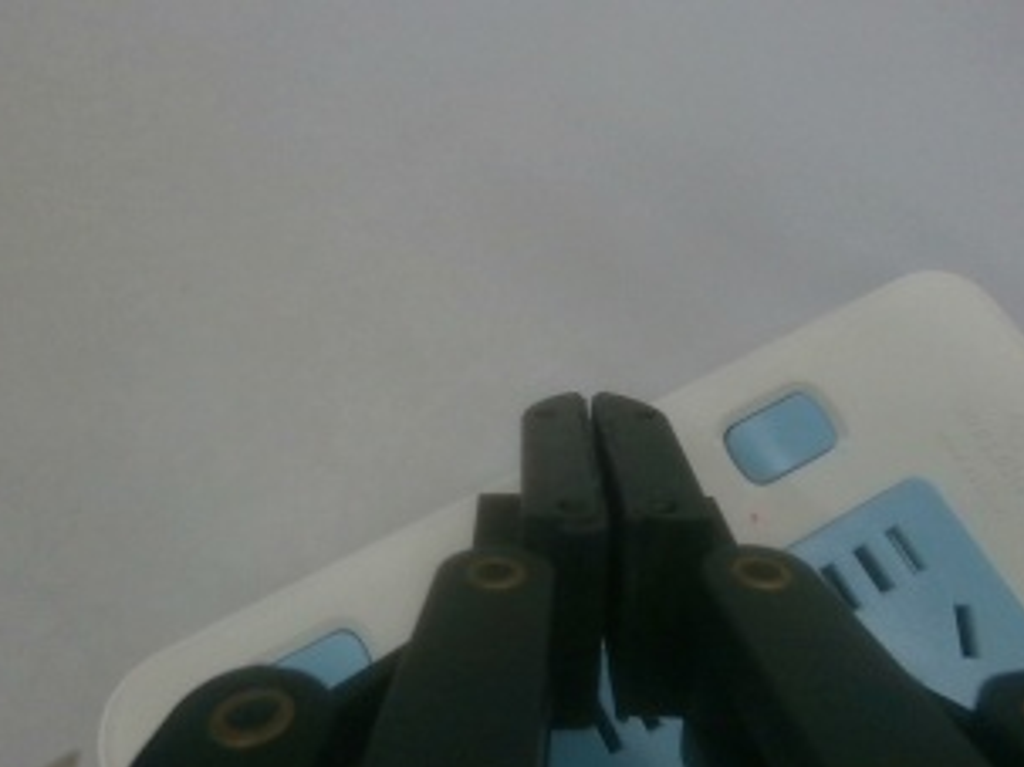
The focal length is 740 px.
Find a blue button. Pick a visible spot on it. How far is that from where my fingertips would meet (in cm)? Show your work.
Where the fingertips would meet: at (580, 448), depth: about 11.2 cm
Blue button: at (778, 437), depth: about 12.3 cm
Forward = object depth - fingertip depth = 12.3 - 11.2 = 1.1 cm
Right of the fingertips: about 3.4 cm
Down from the fingertips: about -0.1 cm
Total distance = sqrt(forward^2 + right^2 + down^2) = sqrt(1.1^2 + 3.4^2 + (-0.1)^2) = 3.6 cm
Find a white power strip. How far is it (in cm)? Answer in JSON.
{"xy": [904, 397], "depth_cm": 12.5}
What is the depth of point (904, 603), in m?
0.113
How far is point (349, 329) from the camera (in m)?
0.162
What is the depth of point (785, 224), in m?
0.173
